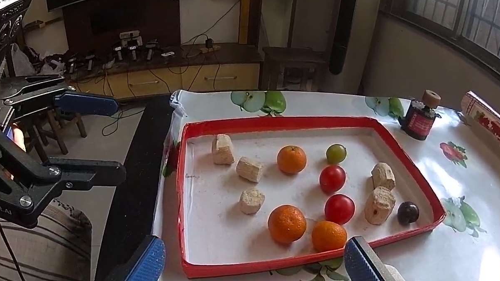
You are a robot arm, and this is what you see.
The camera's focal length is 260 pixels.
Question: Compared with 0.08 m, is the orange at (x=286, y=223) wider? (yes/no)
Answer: no

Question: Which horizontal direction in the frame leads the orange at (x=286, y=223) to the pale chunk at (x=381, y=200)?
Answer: right

